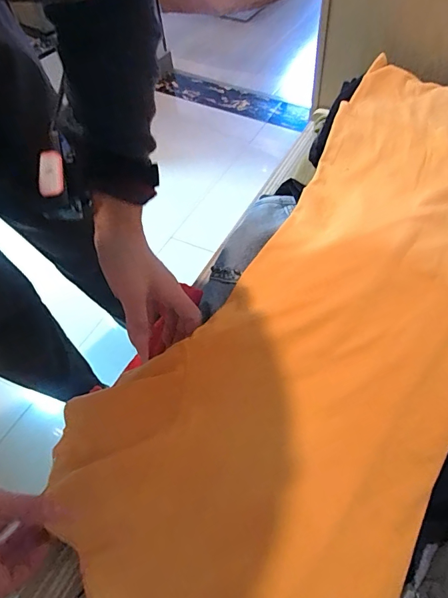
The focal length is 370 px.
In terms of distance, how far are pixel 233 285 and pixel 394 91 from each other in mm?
432

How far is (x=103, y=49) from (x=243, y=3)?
1664mm

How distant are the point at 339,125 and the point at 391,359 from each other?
0.351m

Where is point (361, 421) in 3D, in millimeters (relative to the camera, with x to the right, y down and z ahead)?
(121, 105, 299)

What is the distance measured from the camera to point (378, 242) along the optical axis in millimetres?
411

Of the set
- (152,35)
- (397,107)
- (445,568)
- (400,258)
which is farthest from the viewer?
(397,107)

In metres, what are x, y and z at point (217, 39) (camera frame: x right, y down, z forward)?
(0.006, -1.398, 2.174)

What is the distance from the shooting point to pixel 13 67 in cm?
45.5

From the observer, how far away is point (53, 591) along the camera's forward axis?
340 millimetres

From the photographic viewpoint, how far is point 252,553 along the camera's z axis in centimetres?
27.1

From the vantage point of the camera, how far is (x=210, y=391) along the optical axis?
1.116ft

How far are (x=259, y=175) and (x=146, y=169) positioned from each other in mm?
1335

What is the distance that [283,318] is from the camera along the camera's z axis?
0.368 m

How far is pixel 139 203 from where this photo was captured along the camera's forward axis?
0.365 metres

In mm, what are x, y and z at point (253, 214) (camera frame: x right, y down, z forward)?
(46, -109, 503)

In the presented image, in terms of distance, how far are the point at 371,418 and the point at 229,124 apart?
165.8cm

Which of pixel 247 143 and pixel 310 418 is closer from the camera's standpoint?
pixel 310 418

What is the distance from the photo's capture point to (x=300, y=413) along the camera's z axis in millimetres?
312

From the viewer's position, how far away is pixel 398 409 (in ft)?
0.974

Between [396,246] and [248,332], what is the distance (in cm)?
19.5

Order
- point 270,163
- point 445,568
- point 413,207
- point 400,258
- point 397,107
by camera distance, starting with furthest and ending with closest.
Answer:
point 270,163, point 397,107, point 413,207, point 400,258, point 445,568

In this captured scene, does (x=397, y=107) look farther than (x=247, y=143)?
No

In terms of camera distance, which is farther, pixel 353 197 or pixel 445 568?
pixel 353 197
